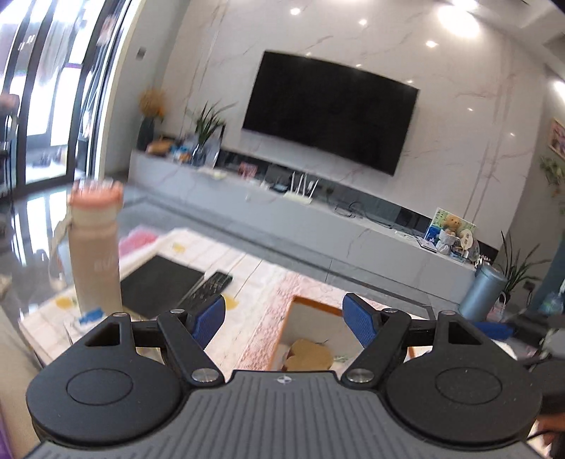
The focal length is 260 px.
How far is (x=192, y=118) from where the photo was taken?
6.577 ft

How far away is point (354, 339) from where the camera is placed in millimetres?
413

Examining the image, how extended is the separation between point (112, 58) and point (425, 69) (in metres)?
2.54

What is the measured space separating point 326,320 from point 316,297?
22.0 centimetres

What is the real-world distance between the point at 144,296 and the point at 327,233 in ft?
4.74

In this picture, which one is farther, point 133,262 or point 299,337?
point 133,262

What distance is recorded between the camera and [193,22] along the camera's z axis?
1.72m

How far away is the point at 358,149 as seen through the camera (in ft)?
5.50

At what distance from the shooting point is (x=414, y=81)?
58.01 inches

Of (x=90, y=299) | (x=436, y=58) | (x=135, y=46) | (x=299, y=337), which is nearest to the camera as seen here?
(x=90, y=299)

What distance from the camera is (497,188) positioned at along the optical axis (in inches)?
59.50

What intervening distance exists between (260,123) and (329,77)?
2.003 ft

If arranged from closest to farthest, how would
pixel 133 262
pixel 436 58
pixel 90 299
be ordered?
pixel 90 299 → pixel 133 262 → pixel 436 58

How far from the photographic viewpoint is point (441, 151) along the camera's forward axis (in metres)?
1.58

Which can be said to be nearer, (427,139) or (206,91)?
(427,139)

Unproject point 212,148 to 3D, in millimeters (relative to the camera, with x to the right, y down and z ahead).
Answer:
(-582, -712, 2001)

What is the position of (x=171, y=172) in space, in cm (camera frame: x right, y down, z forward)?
(-90.9, -51.5, 194.6)

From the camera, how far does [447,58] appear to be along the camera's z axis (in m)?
1.33

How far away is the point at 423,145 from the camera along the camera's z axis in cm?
161.2

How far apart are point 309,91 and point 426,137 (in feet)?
2.91

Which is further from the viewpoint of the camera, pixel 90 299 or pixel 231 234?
pixel 231 234

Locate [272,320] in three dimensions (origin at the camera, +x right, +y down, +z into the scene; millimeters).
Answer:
(-24, 168, 508)

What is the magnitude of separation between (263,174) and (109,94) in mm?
1544
